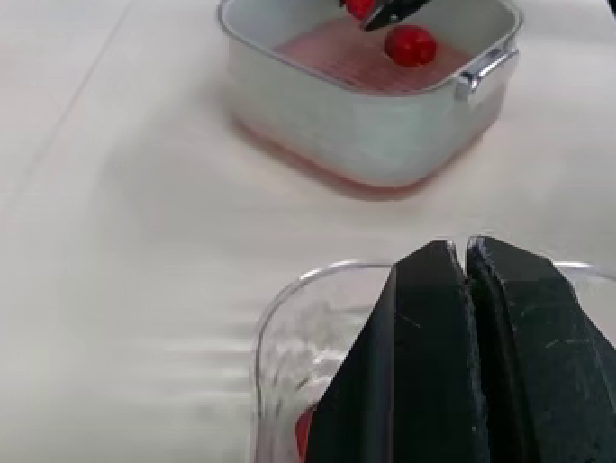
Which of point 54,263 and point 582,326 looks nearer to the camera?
point 582,326

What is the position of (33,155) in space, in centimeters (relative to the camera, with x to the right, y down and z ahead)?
(-15.5, -4.3, 42.6)

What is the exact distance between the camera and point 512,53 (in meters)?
0.394

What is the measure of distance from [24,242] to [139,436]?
13.4 cm

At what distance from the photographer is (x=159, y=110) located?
1.496ft

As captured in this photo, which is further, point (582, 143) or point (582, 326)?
point (582, 143)

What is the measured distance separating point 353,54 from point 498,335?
1.357ft

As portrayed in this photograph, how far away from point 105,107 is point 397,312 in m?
0.418

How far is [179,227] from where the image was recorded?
38.0 centimetres

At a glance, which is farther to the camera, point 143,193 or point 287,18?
point 287,18

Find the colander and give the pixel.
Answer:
(328, 51)

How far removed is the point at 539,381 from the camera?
6.3 cm

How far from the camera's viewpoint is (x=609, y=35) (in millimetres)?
548

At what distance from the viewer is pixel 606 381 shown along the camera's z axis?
6.4 centimetres

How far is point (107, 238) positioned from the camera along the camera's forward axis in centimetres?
37.5

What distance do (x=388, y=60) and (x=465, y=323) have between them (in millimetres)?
409

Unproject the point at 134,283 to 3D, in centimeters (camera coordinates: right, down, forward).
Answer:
(-8.1, 2.5, 35.2)

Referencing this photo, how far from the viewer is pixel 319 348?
31.9 centimetres
